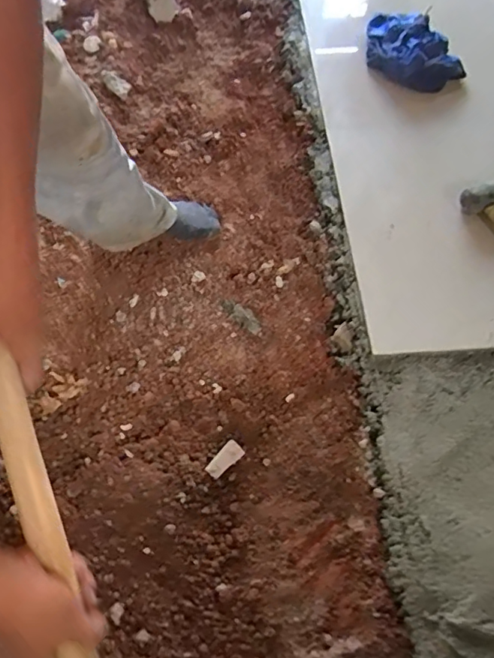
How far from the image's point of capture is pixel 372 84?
1.273m

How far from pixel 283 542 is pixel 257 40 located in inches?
48.48

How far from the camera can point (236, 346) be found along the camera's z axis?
100.5cm

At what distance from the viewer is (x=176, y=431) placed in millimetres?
911

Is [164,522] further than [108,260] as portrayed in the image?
No

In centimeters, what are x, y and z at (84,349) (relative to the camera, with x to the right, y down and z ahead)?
(-31.0, 3.8, 99.8)

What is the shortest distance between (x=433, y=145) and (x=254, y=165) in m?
0.413

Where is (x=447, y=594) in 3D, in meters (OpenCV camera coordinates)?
(0.307, 0.408, 0.809)

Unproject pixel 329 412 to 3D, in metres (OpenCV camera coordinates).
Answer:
(0.153, 0.155, 0.977)

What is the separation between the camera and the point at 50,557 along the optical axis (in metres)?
0.467

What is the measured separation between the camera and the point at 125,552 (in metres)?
0.820

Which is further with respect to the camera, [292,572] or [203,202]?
[203,202]

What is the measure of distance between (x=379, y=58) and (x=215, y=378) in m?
0.896

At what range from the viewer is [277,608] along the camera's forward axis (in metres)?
0.820

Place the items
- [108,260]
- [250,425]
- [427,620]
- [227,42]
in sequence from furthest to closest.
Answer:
[227,42] → [108,260] → [250,425] → [427,620]

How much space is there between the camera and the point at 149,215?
1.034 metres

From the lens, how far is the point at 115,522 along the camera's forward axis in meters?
0.827

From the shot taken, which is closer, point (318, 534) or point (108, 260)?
point (318, 534)

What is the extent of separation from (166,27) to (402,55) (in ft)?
2.045

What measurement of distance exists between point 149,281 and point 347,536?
0.598 m

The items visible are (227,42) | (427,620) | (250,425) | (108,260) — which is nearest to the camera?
(427,620)

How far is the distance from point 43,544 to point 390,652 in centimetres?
58.9

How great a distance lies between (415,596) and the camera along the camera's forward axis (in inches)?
32.11
